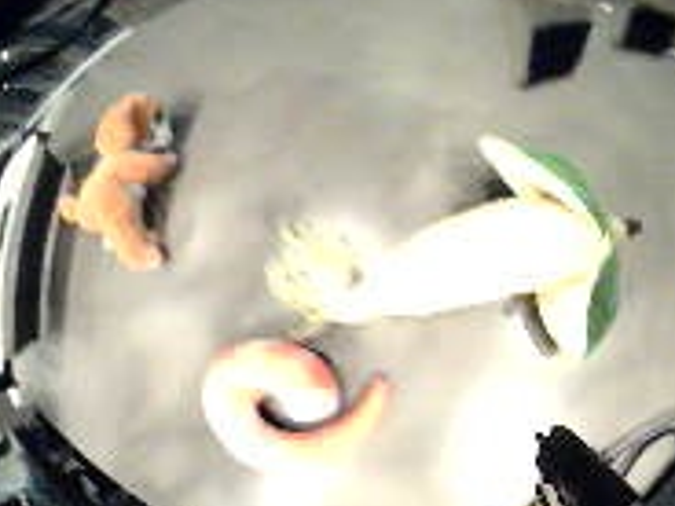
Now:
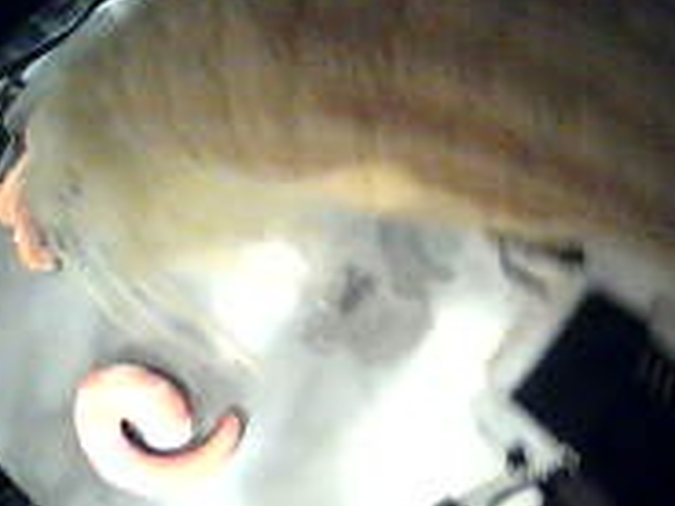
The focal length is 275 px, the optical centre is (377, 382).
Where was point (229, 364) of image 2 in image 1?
[373, 331]
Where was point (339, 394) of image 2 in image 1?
[487, 350]
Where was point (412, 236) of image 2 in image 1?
hidden
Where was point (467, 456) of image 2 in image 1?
[611, 408]
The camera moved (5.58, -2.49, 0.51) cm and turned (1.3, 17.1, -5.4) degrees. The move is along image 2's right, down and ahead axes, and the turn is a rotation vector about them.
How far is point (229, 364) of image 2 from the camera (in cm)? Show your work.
Same point in image 1: (373, 331)
Lens distortion: too large to triangulate
Estimated depth ≈ 20.7 cm
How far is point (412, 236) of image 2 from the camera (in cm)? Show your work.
Same point in image 1: hidden, so can't triangulate
Estimated depth ≈ 20.6 cm
